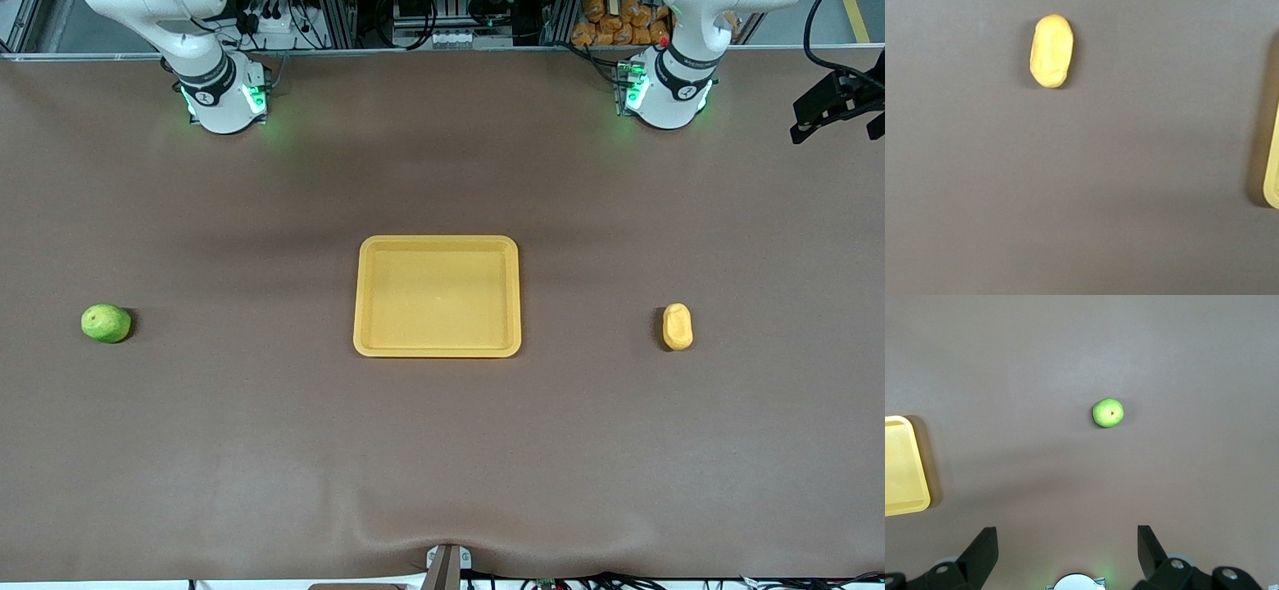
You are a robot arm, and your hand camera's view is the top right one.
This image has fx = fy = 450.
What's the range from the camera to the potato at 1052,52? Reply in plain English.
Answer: The z-distance from the camera to the potato at 1052,52 is 56.5 cm.
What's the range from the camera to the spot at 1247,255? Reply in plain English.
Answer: The z-distance from the camera to the spot at 1247,255 is 69.5 cm.
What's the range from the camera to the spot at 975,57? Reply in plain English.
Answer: The z-distance from the camera to the spot at 975,57 is 62.1 cm.
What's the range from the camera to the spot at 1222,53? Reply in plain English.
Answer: The z-distance from the camera to the spot at 1222,53 is 63.6 cm.
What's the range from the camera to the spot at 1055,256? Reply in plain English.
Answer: The z-distance from the camera to the spot at 1055,256 is 68.3 cm.
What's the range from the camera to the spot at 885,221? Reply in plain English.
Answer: The z-distance from the camera to the spot at 885,221 is 66.1 cm.
